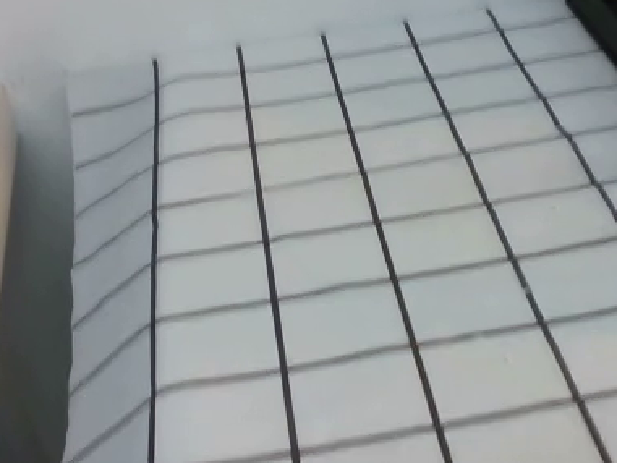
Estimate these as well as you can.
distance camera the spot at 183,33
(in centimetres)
roughly 50.4cm
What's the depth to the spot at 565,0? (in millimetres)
roughly 534mm
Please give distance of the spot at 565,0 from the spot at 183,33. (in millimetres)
roughly 204mm
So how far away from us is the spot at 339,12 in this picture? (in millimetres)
roughly 515mm
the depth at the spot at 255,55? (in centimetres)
roughly 51.4cm
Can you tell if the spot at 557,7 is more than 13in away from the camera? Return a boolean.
true
